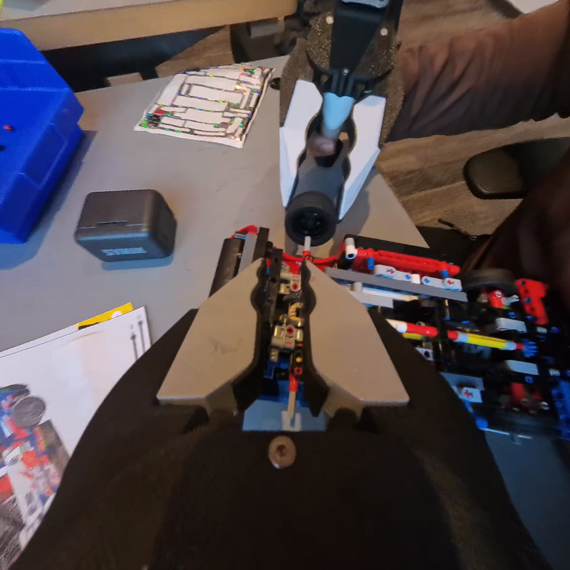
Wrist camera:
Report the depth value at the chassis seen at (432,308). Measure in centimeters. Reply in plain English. 18.5 centimeters.
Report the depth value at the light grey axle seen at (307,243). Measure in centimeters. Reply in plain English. 19.8 centimeters.
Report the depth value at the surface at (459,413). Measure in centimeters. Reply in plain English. 6.0 centimeters.
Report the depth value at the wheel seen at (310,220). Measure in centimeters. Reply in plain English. 19.9 centimeters.
